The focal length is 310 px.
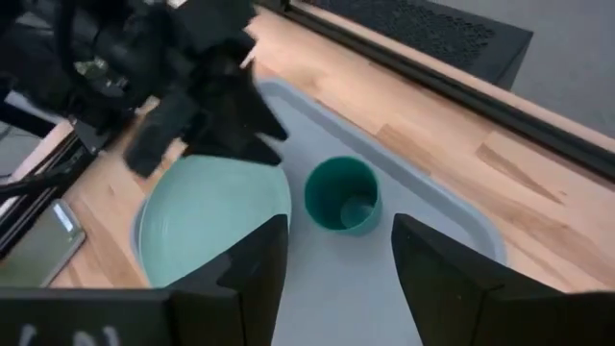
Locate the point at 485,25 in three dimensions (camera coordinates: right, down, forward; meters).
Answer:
(0.416, -0.362, 0.741)

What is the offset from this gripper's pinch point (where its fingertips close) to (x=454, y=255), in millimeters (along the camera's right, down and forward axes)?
(23, 0, -35)

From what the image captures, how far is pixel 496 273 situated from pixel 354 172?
29.5 cm

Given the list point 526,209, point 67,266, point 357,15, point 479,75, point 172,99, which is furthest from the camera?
point 357,15

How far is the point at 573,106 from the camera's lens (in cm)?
114.2

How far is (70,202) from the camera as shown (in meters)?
0.604

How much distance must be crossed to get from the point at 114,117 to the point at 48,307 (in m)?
0.690

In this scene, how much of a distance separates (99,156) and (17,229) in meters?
0.204

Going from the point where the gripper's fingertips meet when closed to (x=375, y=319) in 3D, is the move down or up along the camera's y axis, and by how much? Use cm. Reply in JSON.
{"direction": "down", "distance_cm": 14.6}

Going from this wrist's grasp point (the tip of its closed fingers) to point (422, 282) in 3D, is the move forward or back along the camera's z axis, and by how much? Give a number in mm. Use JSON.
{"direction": "back", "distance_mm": 27}

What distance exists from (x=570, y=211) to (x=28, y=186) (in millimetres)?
828

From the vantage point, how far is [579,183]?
34.1 cm

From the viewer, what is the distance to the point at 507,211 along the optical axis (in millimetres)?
355

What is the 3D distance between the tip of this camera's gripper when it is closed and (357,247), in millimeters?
297

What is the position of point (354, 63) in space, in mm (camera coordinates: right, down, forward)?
(67, -178, 492)

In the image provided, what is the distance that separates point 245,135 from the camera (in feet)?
0.834

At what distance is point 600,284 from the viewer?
308mm

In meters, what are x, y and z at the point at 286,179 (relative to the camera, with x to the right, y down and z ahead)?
(-0.033, 0.003, 0.417)

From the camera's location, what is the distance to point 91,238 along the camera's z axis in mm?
554

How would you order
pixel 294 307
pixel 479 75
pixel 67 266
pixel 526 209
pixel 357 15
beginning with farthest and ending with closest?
1. pixel 357 15
2. pixel 479 75
3. pixel 67 266
4. pixel 294 307
5. pixel 526 209

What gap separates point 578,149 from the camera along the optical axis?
340 mm

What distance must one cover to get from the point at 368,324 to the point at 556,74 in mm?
1341

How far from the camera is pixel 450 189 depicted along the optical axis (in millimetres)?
383

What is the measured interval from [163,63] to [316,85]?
30.6 centimetres

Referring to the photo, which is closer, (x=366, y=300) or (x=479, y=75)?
(x=366, y=300)
